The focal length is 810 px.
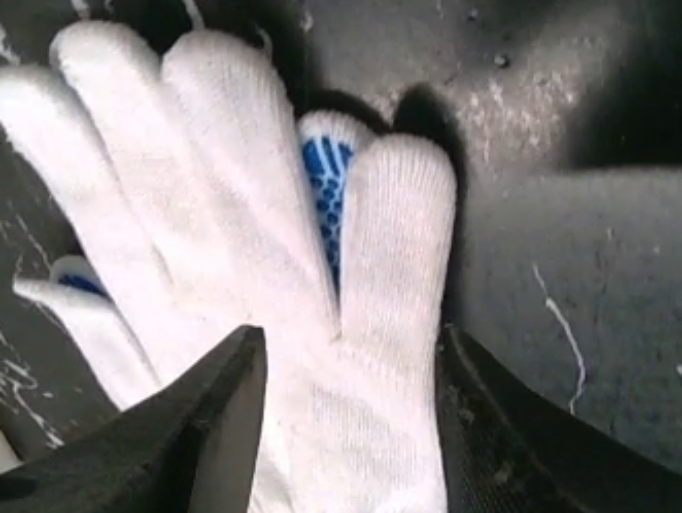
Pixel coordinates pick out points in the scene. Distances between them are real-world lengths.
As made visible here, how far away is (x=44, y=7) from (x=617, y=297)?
0.497 ft

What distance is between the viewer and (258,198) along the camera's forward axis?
0.185m

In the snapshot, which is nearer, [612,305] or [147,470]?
[147,470]

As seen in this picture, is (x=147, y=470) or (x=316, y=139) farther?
(x=316, y=139)

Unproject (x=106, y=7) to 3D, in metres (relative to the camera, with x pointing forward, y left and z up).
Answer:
(0.188, 0.055, 0.058)

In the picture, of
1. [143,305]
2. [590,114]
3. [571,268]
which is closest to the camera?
[590,114]

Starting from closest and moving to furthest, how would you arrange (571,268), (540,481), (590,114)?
1. (540,481)
2. (590,114)
3. (571,268)

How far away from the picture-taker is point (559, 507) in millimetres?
67

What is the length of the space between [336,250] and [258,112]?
40mm

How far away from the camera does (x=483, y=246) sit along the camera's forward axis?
179 millimetres

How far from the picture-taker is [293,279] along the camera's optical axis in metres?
0.197

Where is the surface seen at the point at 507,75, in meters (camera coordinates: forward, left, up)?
(0.149, -0.031, 0.034)

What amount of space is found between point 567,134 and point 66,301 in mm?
173

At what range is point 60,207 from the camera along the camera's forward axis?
9.96 inches

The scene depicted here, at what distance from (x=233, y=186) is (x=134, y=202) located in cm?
3.7

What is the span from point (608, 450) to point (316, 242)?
0.357ft

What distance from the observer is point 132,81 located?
178mm

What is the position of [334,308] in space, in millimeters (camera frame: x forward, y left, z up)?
(198, 1, -12)

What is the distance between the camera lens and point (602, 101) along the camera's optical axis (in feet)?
0.470

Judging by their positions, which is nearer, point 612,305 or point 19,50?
point 612,305

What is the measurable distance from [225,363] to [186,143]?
0.079 meters

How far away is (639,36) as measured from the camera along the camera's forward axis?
0.436 feet

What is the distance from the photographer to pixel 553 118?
150 millimetres
